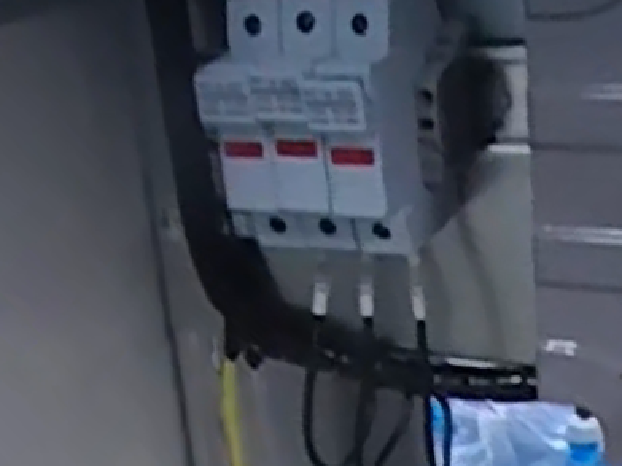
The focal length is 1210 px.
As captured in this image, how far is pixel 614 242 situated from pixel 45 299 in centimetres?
25.0

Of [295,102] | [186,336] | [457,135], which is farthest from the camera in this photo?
[186,336]

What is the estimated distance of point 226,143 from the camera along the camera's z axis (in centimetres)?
35.8

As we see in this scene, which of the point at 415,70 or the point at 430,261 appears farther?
the point at 430,261

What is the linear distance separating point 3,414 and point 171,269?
85 mm

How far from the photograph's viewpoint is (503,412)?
7.198 ft

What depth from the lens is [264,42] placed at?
0.36 meters

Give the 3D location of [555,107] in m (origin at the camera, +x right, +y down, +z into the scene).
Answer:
(0.060, -0.031, 0.294)

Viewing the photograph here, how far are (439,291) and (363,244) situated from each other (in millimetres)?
69

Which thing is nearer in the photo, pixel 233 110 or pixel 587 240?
pixel 587 240

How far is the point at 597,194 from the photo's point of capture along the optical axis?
298 millimetres

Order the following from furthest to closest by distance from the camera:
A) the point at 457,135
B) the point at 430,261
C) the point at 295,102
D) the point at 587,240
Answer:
the point at 430,261
the point at 457,135
the point at 295,102
the point at 587,240

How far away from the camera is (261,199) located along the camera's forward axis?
367 mm

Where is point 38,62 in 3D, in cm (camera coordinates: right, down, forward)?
(-9.2, -5.8, 42.2)

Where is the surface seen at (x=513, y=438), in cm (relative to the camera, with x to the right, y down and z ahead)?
(36.8, 37.4, 218.5)

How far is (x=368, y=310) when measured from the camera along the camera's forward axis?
0.40 m

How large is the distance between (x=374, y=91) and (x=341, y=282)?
86mm

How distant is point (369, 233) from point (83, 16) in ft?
0.45

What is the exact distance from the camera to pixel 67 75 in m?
0.44

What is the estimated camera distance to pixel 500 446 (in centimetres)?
217.6

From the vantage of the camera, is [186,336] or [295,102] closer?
[295,102]

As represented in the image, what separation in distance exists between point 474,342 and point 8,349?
0.585ft

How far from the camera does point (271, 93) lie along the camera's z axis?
0.34 meters
